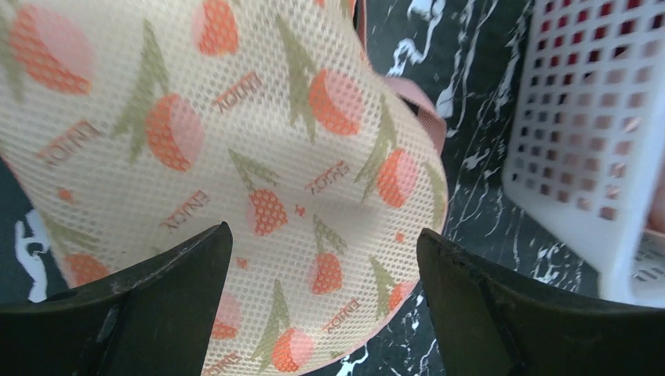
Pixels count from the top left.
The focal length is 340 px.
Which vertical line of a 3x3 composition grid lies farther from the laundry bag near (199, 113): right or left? Right.
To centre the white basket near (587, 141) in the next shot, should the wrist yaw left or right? Right.
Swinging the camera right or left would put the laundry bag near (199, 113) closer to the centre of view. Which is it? Left.
